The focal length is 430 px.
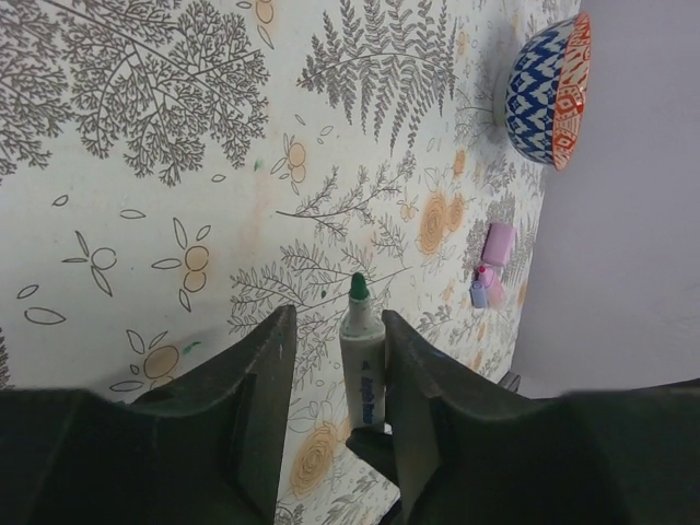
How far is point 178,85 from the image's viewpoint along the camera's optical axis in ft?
0.421

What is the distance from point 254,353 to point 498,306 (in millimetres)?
411

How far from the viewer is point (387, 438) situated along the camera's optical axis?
15.0 cm

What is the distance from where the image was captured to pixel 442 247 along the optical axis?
32.6 centimetres

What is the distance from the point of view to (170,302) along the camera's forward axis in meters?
0.141

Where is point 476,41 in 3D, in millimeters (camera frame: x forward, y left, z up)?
(302, -96, 160)

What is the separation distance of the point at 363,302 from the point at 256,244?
0.194 ft

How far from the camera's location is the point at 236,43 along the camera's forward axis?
0.465 ft

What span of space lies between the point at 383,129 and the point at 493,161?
0.657 ft

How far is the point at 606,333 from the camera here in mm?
615

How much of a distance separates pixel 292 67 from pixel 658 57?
0.603 m

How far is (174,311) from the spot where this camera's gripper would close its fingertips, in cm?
5.5

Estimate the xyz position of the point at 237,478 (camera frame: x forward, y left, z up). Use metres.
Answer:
(0.070, 0.017, -0.035)

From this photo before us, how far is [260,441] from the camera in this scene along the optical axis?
3.50 inches

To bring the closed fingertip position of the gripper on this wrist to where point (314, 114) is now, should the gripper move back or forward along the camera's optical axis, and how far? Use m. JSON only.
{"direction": "forward", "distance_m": 0.031}

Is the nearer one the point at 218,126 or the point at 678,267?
the point at 218,126

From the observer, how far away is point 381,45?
0.209 meters

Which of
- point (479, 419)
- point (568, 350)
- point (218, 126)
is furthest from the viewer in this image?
point (568, 350)

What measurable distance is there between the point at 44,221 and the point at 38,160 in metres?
0.015

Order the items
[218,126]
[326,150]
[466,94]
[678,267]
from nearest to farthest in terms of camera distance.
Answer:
[218,126] → [326,150] → [466,94] → [678,267]

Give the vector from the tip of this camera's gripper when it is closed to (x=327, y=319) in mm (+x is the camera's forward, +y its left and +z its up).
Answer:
(70, 6, -9)

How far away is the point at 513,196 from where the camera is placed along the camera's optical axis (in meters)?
0.466

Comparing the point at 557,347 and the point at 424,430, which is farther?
the point at 557,347

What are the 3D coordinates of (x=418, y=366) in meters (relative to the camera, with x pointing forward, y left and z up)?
(0.092, -0.016, -0.021)

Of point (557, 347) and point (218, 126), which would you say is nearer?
point (218, 126)

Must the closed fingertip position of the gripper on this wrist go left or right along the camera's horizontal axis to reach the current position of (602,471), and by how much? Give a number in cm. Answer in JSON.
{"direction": "right", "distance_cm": 2.0}

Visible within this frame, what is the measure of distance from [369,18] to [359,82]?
0.029 m
